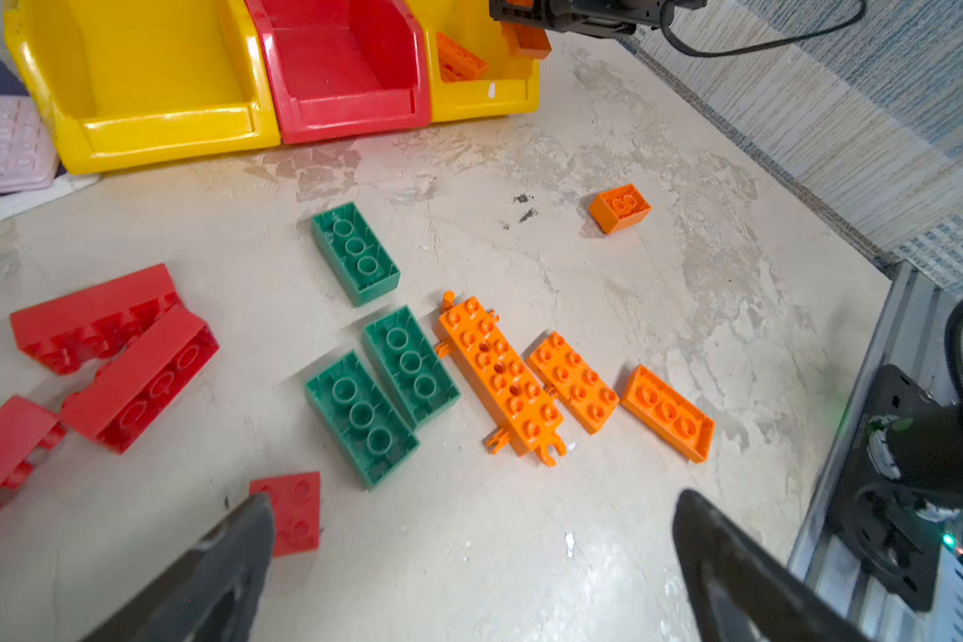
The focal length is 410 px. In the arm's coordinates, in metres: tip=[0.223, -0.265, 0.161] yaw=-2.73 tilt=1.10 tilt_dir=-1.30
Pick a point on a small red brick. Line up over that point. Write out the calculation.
Small red brick: at (292, 510)
Where the gripper would land: (394, 551)
Offset right in the picture ≈ -0.052 m
Offset up in the picture ≈ 0.014 m
Picture right, in the arm's axes = (cos(yaw), sin(yaw)) = (cos(-2.73), sin(-2.73)) = (-0.916, -0.400)
Picture up, in the arm's axes = (-sin(yaw), cos(yaw)) = (0.400, -0.916)
Move = offset right · picture right + offset up · picture up = -0.052 · (-0.916, -0.400) + 0.014 · (0.400, -0.916) = (0.053, 0.008) m
New position = tip + move = (0.223, -0.265) + (0.053, 0.008) = (0.276, -0.257) m
Length of the move = √(0.053² + 0.008²) = 0.054 m
Already lined up (within 0.02 m)? 0.054 ≥ 0.02, so no
